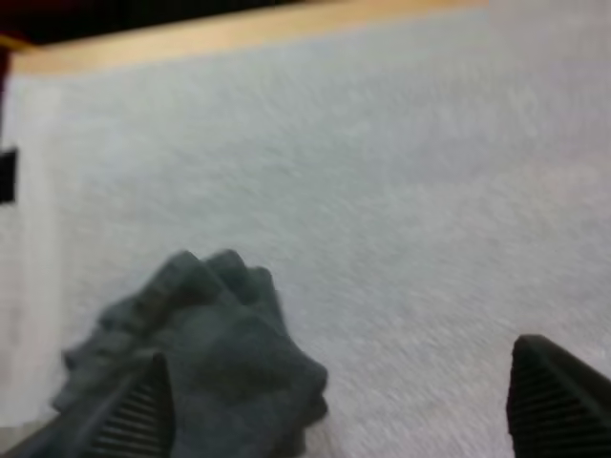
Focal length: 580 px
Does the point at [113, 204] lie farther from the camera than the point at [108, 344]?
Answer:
yes
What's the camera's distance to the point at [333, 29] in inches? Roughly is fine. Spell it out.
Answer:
twenty-seven inches
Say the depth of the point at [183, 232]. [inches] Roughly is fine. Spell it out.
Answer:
twenty-one inches
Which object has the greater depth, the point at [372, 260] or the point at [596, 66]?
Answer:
the point at [596, 66]
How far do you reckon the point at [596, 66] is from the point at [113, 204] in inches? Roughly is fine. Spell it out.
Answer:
twenty inches
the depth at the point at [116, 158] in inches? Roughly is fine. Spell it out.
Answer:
twenty-three inches
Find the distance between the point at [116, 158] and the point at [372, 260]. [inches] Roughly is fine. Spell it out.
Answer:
eleven inches
